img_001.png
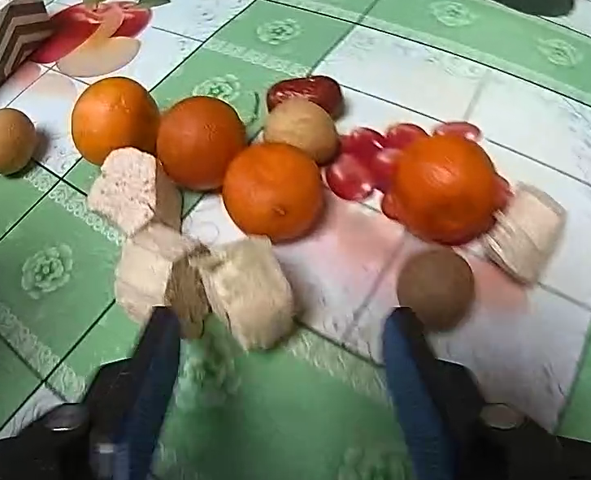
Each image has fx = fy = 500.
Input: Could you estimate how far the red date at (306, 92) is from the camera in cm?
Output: 17.6
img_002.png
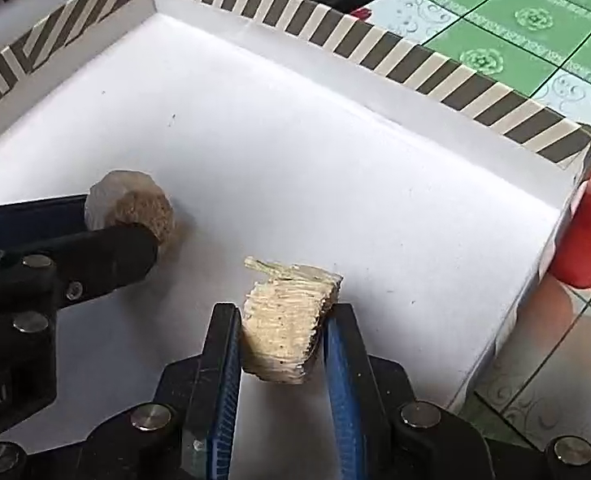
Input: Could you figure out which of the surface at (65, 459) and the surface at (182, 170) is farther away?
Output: surface at (182, 170)
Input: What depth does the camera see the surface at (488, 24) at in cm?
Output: 21.9
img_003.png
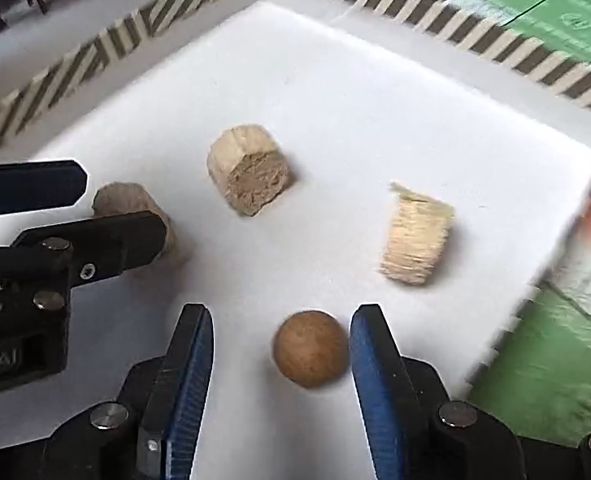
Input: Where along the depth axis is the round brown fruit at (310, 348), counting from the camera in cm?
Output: 14.2
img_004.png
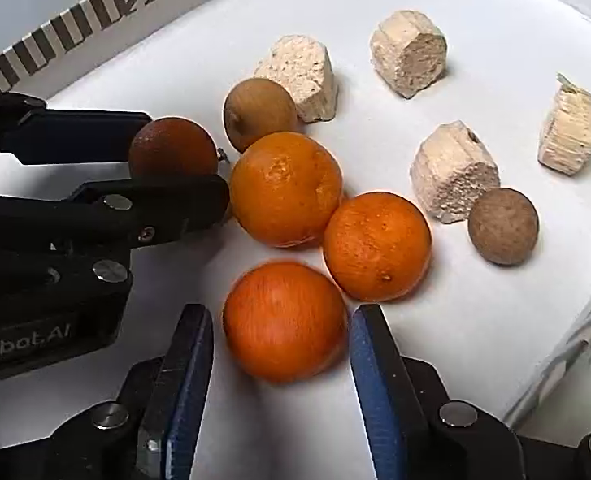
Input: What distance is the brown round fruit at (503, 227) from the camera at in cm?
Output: 13.5
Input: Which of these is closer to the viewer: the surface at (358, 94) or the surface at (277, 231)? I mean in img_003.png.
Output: surface at (277, 231)
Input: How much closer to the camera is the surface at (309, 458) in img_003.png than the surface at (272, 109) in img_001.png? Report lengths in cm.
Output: 4.3
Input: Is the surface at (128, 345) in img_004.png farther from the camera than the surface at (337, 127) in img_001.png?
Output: no
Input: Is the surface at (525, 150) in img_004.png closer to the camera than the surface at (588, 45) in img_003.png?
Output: yes
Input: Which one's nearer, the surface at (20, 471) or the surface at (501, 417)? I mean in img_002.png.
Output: surface at (20, 471)
